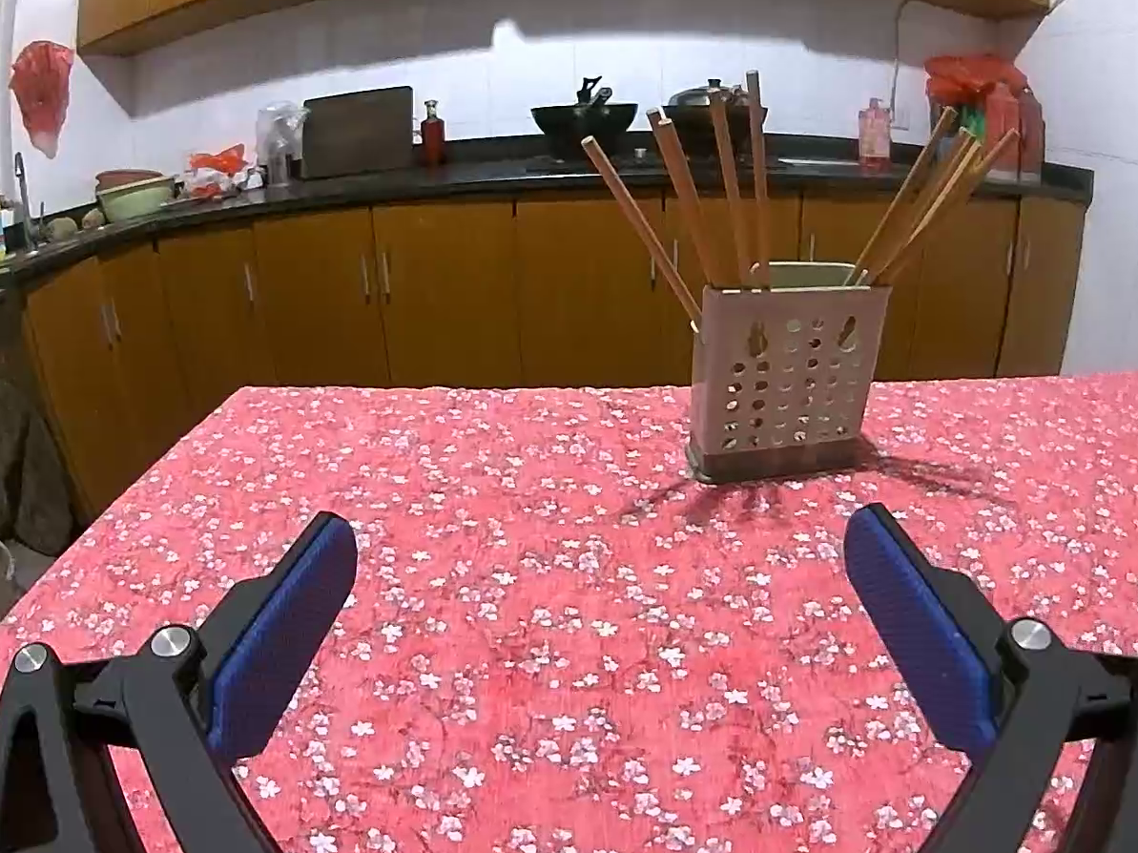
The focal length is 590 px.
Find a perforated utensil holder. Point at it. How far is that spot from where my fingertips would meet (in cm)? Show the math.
Where the fingertips would meet: pixel (600, 497), depth ≈ 13.1 cm
Perforated utensil holder: pixel (785, 359), depth ≈ 37.7 cm
Forward = object depth − fingertip depth = 37.7 − 13.1 = 24.6 cm
Right of the fingertips ≈ 12.2 cm
Down from the fingertips ≈ -2.5 cm
Total distance = √(forward² + right² + down²) = √(24.6² + 12.2² + (-2.5)²) = 27.6 cm
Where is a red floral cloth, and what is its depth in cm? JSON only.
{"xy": [605, 708], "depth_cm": 23.0}
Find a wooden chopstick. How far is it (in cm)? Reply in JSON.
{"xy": [663, 127], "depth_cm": 28.8}
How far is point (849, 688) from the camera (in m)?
0.228
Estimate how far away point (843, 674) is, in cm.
23.7
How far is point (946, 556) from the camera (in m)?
0.306
